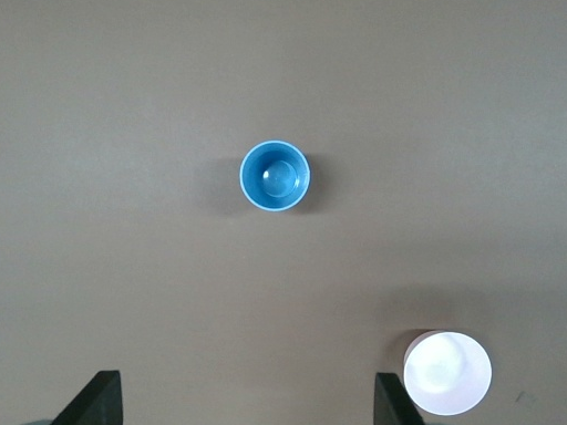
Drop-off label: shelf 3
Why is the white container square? It isn't square; it's round.
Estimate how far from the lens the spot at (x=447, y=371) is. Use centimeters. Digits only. 59.9
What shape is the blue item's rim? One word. Round
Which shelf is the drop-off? Shelf 3
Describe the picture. A blue cup and a white cup stand on a plain greyish-beige surface, with two dark gripper fingers at the bottom edge.
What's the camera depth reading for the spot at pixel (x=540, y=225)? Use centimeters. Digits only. 60.7
